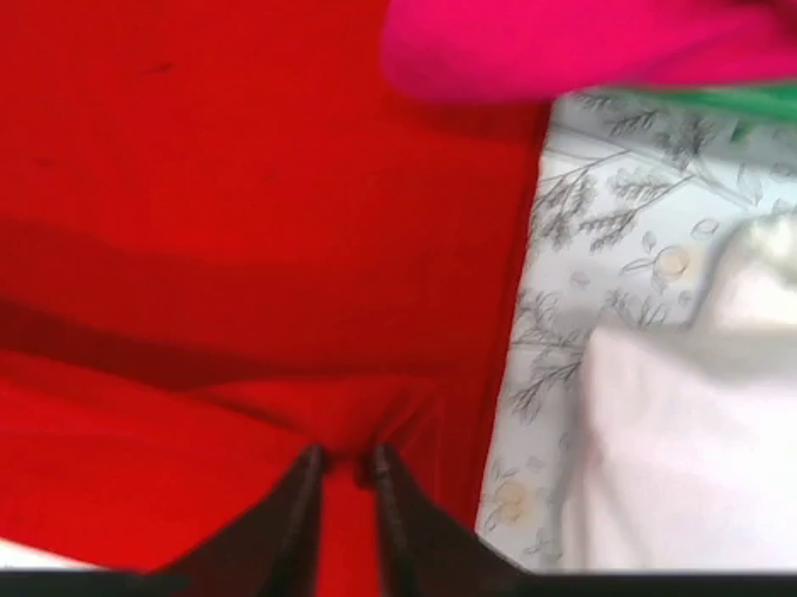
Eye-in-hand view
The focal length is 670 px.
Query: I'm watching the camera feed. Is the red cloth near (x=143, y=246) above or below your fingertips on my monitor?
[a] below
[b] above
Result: b
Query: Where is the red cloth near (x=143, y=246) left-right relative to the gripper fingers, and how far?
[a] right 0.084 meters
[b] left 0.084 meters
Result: b
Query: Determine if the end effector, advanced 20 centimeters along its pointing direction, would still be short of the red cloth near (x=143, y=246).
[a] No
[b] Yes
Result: a
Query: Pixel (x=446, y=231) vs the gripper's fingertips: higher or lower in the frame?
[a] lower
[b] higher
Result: b
